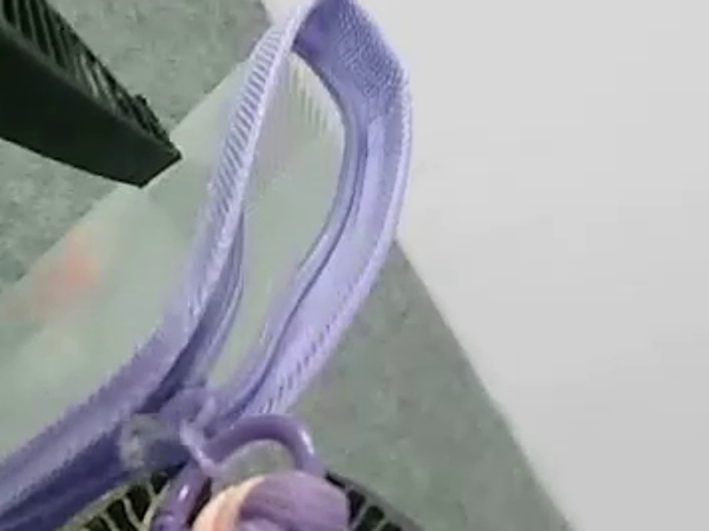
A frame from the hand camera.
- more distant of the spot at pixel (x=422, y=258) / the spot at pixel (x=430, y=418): spot at pixel (x=422, y=258)
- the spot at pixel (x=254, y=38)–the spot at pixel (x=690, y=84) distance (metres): 0.28
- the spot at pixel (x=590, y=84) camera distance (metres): 0.54
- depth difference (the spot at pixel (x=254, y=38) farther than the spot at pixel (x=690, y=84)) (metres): 0.10
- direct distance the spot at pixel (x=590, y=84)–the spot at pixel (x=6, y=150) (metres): 0.33
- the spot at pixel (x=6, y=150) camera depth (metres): 0.41
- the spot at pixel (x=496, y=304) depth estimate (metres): 0.59
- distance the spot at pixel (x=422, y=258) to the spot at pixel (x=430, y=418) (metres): 0.13
